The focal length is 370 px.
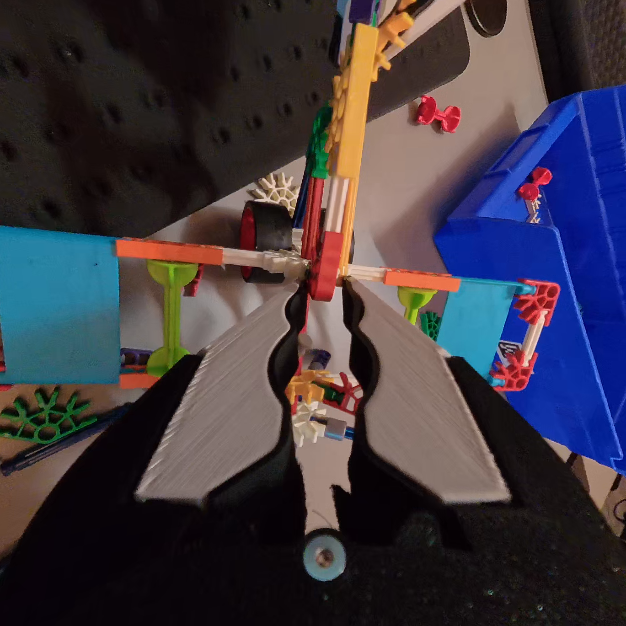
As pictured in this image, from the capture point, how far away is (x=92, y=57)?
0.16 m

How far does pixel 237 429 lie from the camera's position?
0.07 meters

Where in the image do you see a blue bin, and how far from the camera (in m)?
(602,263), 0.413 m

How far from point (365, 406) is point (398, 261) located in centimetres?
22.7

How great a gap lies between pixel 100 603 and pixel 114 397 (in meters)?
0.16

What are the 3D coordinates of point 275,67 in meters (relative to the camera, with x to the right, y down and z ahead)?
(-0.020, -0.132, 0.204)

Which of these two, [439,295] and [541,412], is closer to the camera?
[439,295]

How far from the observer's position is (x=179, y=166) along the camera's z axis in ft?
0.59

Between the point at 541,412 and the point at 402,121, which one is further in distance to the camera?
the point at 541,412

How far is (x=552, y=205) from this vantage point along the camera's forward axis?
1.337 feet

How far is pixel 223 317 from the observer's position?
0.22 meters

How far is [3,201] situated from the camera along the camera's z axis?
146mm

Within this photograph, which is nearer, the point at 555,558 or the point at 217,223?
the point at 555,558

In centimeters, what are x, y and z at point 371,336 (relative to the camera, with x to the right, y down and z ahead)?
(1.7, 0.7, 10.2)

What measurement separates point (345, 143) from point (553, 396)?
326 millimetres

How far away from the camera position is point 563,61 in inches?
14.72

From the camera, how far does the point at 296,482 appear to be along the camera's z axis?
0.24 meters

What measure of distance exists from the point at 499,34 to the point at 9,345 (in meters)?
0.43
